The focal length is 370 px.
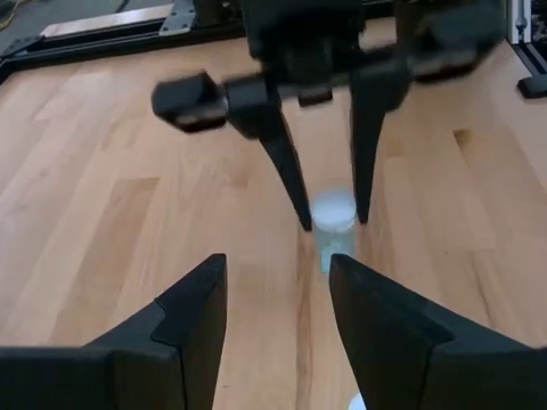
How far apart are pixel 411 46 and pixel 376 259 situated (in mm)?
147

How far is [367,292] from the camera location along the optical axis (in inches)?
3.14

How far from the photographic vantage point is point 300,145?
373 mm

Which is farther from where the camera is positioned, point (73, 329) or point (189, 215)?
point (189, 215)

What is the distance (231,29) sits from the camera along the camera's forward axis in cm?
53.9

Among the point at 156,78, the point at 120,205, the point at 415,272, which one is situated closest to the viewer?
the point at 415,272

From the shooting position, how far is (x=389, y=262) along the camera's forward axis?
274mm

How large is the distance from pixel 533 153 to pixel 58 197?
17.60 inches

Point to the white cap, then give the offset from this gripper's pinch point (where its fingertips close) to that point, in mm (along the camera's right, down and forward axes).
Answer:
(333,213), offset (35, -15, 116)

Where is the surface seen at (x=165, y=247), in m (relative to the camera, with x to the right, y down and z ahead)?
(-0.092, 0.036, 0.307)

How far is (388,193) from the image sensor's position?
1.039 ft

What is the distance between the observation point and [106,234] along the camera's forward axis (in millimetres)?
326

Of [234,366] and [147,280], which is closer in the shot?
[234,366]

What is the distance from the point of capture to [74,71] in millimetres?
561

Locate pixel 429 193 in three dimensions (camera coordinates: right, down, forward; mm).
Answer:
(126, -10, 312)

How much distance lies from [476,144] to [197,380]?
0.345 meters

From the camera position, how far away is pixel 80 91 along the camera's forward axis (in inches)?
20.30

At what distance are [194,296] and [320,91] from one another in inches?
6.26
